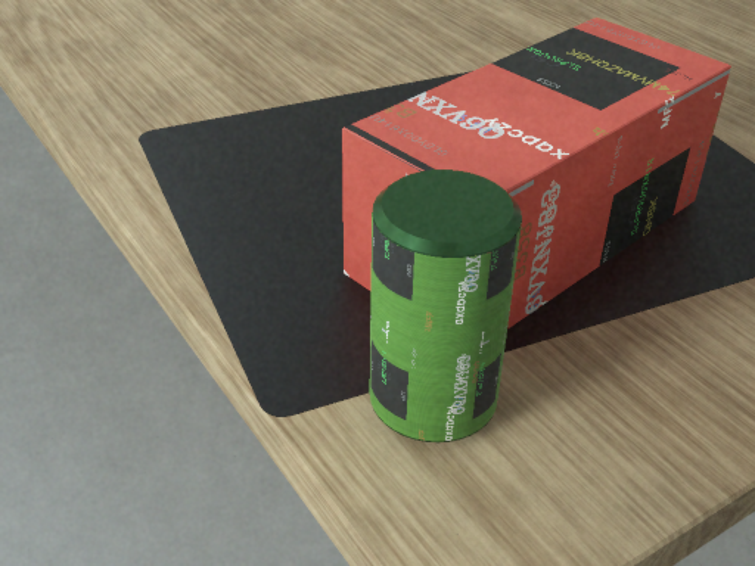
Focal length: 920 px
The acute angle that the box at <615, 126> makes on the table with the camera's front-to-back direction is 46 degrees.
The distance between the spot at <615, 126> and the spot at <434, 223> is 16.7 centimetres.
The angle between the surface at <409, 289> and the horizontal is 90 degrees.
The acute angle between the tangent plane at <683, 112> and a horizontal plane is 90 degrees.
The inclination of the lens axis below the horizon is 38 degrees.
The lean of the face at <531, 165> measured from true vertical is 89 degrees.
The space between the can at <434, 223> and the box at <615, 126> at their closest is 0.5 centimetres.
